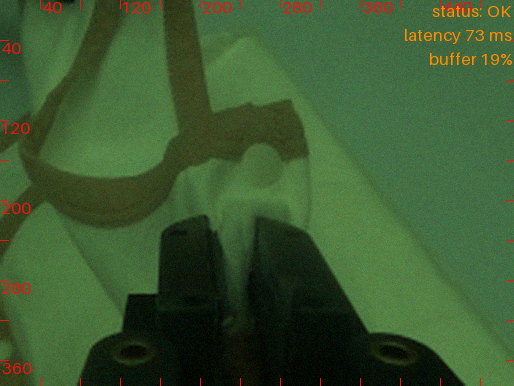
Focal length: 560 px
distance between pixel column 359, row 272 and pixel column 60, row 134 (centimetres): 13.4
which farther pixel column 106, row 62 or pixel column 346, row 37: pixel column 346, row 37
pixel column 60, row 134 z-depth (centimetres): 17.7
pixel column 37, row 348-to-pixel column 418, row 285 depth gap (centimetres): 4.3
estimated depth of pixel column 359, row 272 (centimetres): 23.9
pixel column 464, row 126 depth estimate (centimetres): 31.2
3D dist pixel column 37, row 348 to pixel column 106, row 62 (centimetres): 10.8
